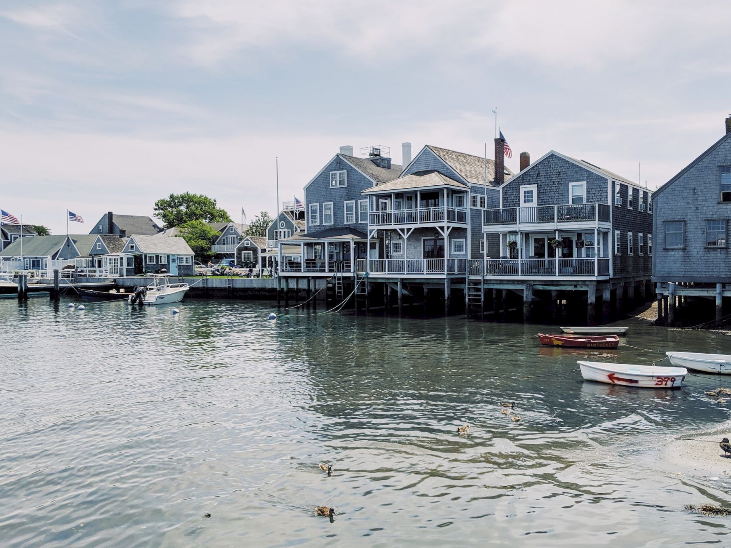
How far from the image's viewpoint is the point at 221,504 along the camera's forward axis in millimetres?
11748

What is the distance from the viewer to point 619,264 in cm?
3953

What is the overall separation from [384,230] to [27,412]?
32904 mm

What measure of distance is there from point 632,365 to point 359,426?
10.7m

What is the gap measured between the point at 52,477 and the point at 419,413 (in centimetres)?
930

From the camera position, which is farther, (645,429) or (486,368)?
(486,368)

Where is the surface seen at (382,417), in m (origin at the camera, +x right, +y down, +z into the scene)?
(0.50, 4.03, 17.29)

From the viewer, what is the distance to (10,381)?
77.7 feet

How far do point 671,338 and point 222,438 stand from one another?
24.4 m

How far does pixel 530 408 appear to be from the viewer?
17771 millimetres

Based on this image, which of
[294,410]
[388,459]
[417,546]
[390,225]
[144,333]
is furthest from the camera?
[390,225]

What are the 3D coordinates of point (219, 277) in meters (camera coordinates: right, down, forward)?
(-17.60, 0.42, 74.76)

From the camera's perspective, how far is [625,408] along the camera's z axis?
1759 cm

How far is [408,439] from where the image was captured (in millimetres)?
15231

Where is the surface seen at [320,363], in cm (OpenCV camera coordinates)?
(-190, 380, 2628)

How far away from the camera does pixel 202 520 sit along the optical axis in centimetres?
1115

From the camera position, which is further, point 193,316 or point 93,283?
point 93,283

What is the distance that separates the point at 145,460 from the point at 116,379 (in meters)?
10.5

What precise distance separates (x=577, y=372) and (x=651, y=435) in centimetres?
813

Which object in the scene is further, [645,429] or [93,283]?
[93,283]

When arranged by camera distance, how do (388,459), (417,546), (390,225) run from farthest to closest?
(390,225), (388,459), (417,546)

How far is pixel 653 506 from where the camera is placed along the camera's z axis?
1082cm

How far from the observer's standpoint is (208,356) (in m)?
29.1
